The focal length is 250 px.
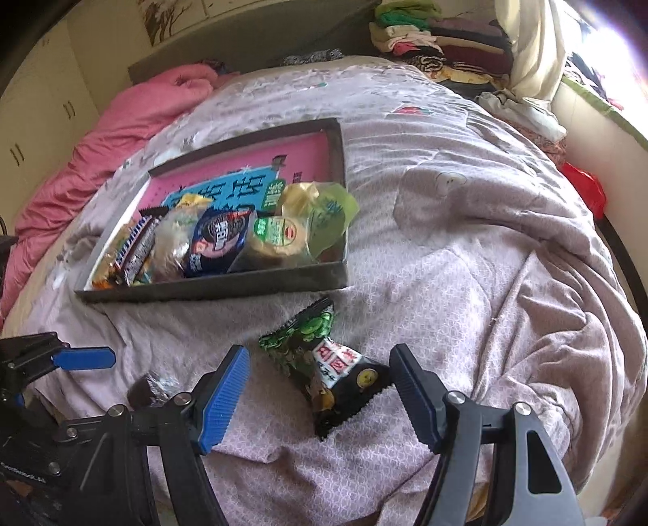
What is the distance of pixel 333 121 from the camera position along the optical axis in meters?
0.248

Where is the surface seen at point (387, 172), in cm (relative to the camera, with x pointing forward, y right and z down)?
(19.6, 5.8, -9.6)

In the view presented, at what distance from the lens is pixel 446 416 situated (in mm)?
67

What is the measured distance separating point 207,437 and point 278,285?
0.327ft

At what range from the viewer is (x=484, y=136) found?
25.2 cm

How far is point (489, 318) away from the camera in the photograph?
0.137 metres

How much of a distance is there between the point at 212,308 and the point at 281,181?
0.146m

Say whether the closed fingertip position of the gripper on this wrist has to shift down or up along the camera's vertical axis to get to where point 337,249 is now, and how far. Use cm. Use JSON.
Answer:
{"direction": "up", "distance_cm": 5.6}

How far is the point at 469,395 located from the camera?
113 mm

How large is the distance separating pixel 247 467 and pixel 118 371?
0.473ft

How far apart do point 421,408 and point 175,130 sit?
30.90 inches

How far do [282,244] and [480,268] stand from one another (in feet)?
0.459

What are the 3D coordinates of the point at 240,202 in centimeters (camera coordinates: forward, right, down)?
(22.9, -8.0, -8.0)

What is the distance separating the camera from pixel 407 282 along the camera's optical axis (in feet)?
0.485

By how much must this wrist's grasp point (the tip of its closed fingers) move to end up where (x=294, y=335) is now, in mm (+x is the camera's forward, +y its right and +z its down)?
(0, -15, -9)

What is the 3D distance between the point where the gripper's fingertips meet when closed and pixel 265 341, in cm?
3.6

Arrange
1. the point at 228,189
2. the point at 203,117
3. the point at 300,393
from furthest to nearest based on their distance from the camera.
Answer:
the point at 203,117
the point at 228,189
the point at 300,393

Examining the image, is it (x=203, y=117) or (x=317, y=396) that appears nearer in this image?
(x=317, y=396)

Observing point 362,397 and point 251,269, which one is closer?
point 362,397

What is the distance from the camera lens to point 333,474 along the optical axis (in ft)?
0.330

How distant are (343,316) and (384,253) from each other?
0.217 ft

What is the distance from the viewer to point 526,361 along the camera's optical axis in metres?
0.109

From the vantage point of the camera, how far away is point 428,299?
0.141 metres

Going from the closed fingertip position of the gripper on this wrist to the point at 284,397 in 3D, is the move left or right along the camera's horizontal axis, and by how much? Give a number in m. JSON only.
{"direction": "left", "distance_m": 0.022}

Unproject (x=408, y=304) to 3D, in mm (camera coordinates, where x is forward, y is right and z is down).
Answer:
(142, 52, 13)

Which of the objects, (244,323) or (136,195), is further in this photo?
(136,195)

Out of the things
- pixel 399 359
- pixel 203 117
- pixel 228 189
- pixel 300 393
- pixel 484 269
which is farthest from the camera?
pixel 203 117
